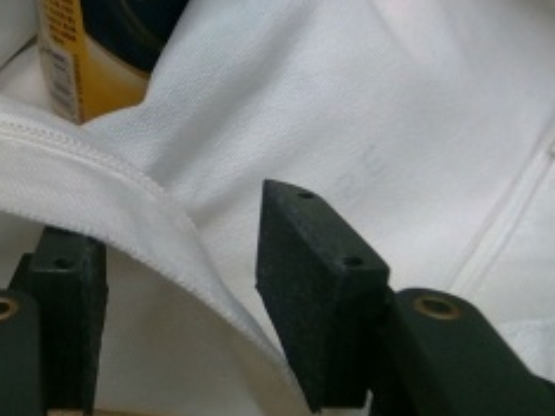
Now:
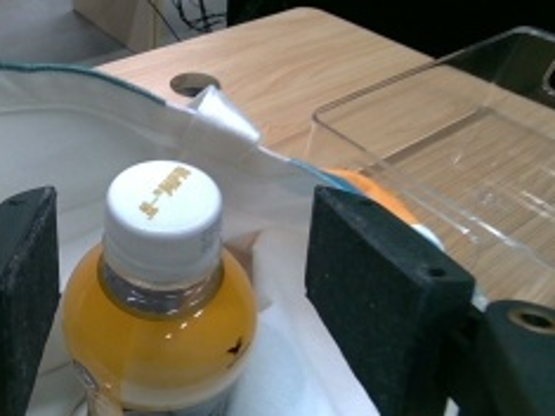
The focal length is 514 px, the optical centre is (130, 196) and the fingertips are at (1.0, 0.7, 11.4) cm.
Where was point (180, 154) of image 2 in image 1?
out of view
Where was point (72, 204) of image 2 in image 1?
out of view
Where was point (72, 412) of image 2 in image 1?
[27, 43]
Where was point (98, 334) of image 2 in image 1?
out of view
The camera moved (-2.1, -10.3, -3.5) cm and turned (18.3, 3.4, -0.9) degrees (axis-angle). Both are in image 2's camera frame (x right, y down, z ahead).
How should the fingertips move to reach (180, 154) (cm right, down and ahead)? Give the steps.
Same point in image 1: out of view, so can't triangulate
Depth ≈ 20.4 cm
Right of the camera = (x − centre x) × depth ÷ focal length = (180 − 130) × 20.4 ÷ 514 = 2.0 cm
Down from the camera = (y − centre y) × depth ÷ focal length = (154 − 196) × 20.4 ÷ 514 = -1.7 cm
Offset = (right, down, depth) − fingertips = (2.0, -1.7, 20.4) − (1.0, 0.7, 11.4) = (1.0, -2.4, 9.0) cm
If I closed now, would that point be between the fingertips? no
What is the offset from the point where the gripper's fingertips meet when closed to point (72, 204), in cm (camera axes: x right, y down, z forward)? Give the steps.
Same point in image 1: out of view, so can't triangulate
Depth ≈ 22.9 cm
Right of the camera = (x − centre x) × depth ÷ focal length = (72 − 130) × 22.9 ÷ 514 = -2.6 cm
Down from the camera = (y − centre y) × depth ÷ focal length = (204 − 196) × 22.9 ÷ 514 = 0.4 cm
Offset = (right, down, depth) − fingertips = (-2.6, 0.4, 22.9) − (1.0, 0.7, 11.4) = (-3.6, -0.3, 11.5) cm
If I closed now, would that point be between the fingertips? no
